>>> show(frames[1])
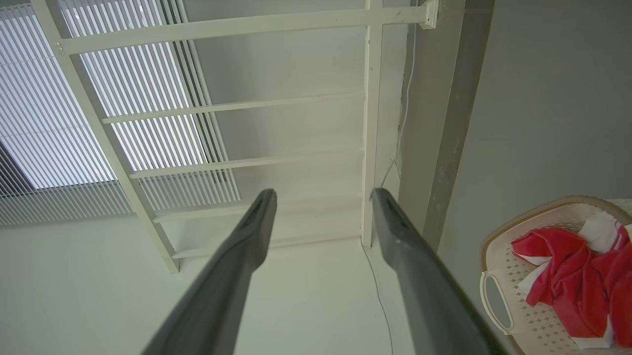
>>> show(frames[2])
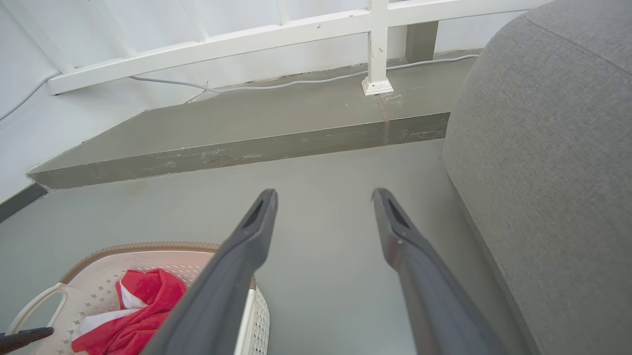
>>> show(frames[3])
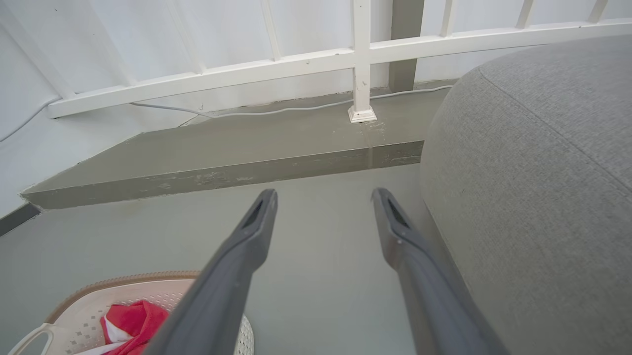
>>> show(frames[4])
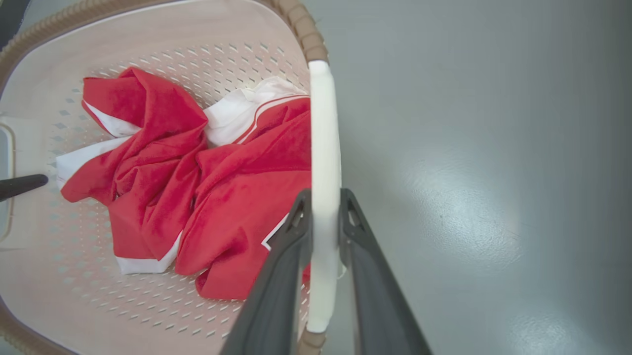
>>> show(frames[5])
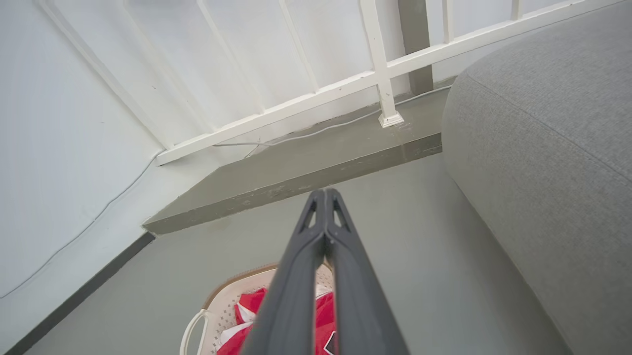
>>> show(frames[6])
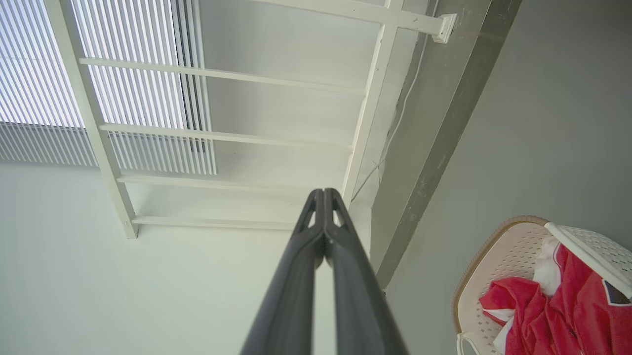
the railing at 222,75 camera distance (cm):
68.0
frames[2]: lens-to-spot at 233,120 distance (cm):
65.6
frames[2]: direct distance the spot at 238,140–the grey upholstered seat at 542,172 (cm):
54.7
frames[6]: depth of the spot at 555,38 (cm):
43.5
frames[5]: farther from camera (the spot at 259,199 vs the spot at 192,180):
spot at 192,180
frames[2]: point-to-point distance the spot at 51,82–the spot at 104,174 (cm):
26.9
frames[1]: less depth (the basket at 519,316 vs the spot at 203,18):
basket at 519,316
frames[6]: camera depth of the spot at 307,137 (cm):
106.4
